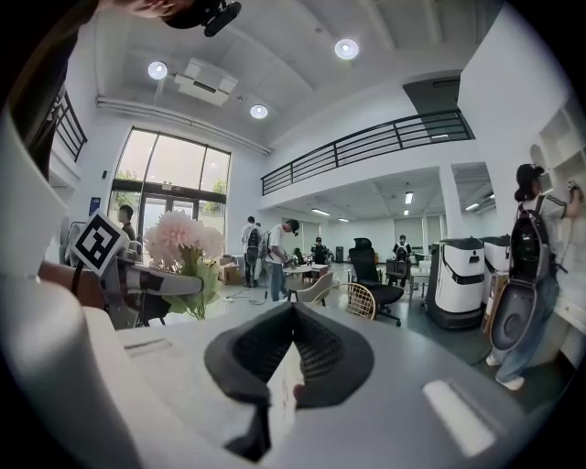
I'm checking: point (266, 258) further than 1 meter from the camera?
Yes

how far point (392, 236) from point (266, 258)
The actual distance between point (392, 236) and point (266, 258) is close to 6.24 meters.

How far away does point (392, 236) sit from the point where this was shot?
Relative to the camera, point (392, 236) sits at a depth of 5.83 meters.

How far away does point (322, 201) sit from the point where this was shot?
Point (322, 201) sits 4.81 meters from the camera.

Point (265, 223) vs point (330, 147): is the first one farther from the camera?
Yes

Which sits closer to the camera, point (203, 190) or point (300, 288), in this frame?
Of point (203, 190) and point (300, 288), nearest the camera position is point (300, 288).

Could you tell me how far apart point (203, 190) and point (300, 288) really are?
The distance from point (203, 190) to point (300, 288) is 4.32 meters.

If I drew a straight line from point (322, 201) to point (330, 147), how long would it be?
Taking depth into account, point (322, 201) and point (330, 147) are 1.86 meters apart.

